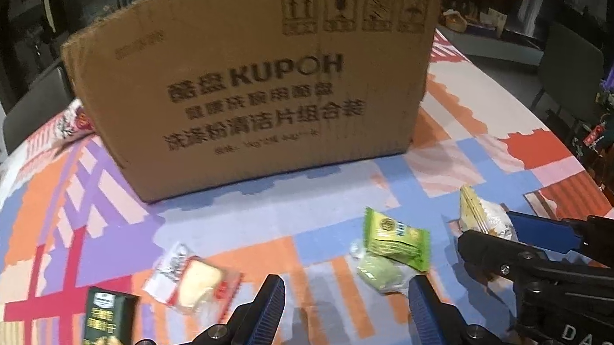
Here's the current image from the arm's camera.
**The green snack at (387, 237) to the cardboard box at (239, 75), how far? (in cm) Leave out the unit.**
13

